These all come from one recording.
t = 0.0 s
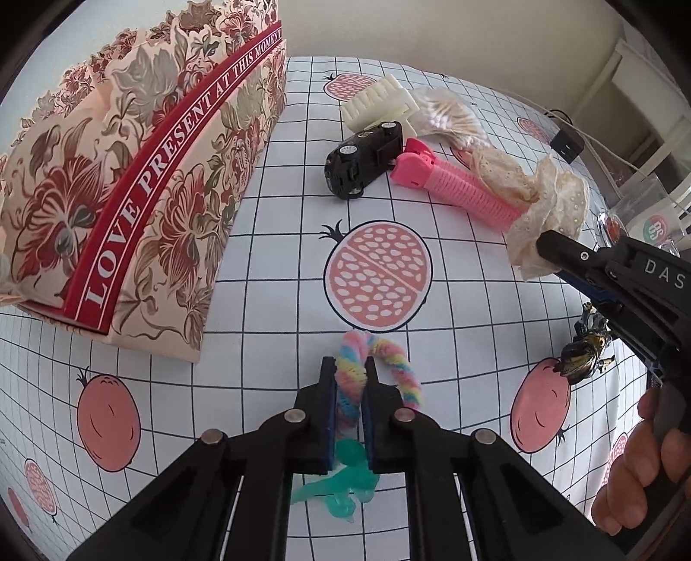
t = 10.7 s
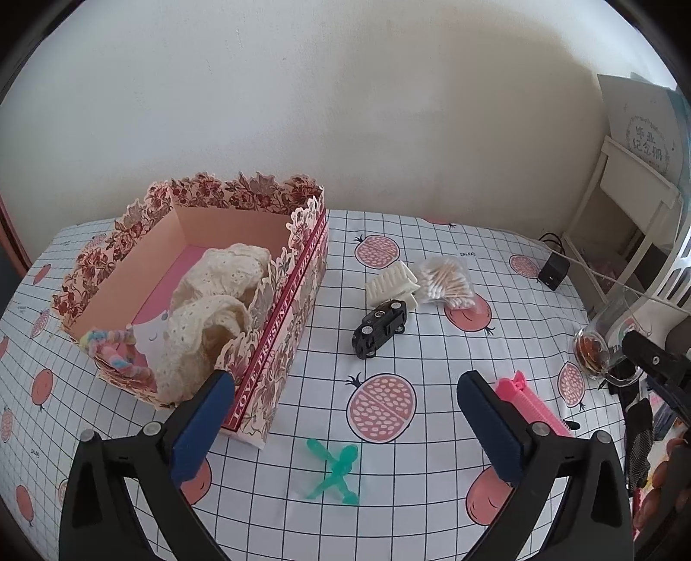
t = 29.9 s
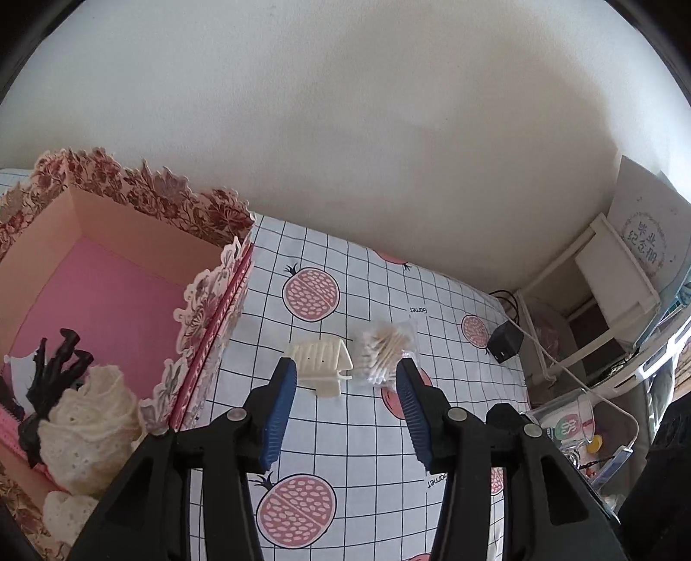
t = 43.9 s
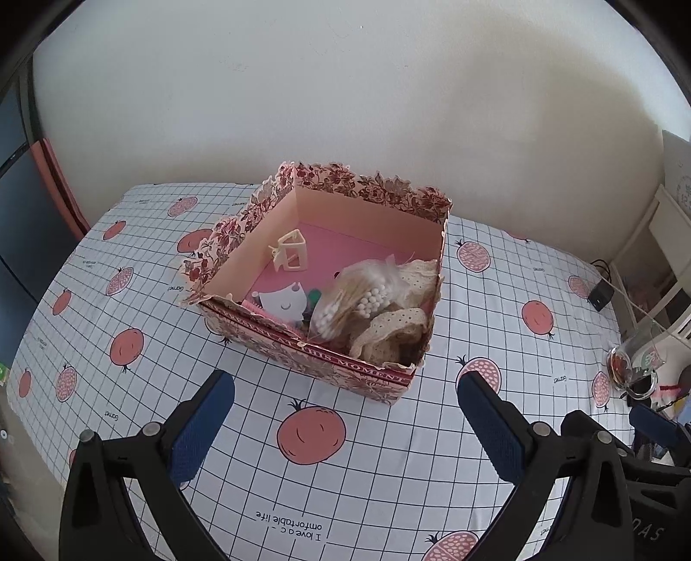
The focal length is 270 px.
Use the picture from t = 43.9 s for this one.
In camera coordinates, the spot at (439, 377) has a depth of 32.2 cm.
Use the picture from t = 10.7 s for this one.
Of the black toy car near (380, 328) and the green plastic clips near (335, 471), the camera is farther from the black toy car.
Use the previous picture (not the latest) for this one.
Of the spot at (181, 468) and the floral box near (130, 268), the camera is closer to the spot at (181, 468).
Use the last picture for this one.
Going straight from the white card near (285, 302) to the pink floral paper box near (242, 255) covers 8.9 cm.
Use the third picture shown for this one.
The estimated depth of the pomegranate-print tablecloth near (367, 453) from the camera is 20.5 cm.
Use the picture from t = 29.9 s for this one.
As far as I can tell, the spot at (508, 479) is 5.4 cm from the camera.
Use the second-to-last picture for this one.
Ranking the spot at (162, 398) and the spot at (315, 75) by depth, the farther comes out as the spot at (315, 75).
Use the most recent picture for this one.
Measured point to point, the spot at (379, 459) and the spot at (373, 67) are 68.6 cm apart.
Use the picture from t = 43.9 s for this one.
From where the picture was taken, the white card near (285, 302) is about 35.2 cm away.
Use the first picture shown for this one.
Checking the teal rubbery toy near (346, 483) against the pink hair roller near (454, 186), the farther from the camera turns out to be the pink hair roller.
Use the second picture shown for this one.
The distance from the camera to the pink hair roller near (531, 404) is 17.8 cm.
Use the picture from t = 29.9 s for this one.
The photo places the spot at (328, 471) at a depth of 18.2 cm.
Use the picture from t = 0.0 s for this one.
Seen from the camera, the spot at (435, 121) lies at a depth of 16.7 cm.
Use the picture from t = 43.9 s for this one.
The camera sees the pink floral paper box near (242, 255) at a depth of 34.1 cm.
